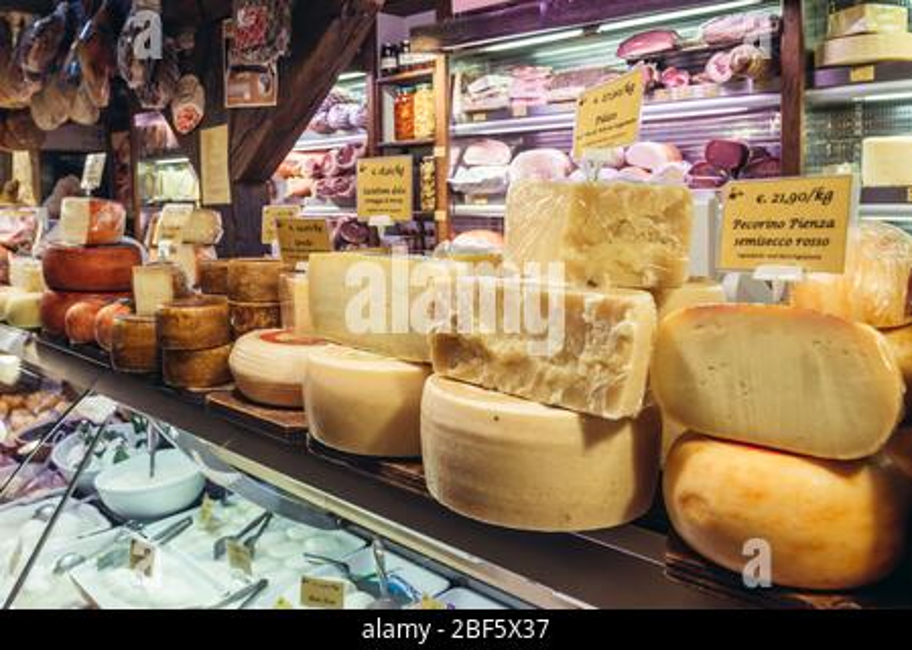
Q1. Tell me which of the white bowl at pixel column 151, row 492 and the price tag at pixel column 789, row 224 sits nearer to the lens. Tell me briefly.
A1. That's the price tag.

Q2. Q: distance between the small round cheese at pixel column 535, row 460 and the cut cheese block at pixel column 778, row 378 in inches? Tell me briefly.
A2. Around 9.0 inches.

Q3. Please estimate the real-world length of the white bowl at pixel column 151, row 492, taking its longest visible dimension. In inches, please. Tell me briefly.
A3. Roughly 6.8 inches at its longest.

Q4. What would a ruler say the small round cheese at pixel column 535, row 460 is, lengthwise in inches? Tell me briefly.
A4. Probably 8.7 inches.

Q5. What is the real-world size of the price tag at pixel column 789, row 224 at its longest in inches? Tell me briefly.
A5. 4.8 inches end to end.

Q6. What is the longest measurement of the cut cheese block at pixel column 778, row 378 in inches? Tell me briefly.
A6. Around 8.3 inches long.

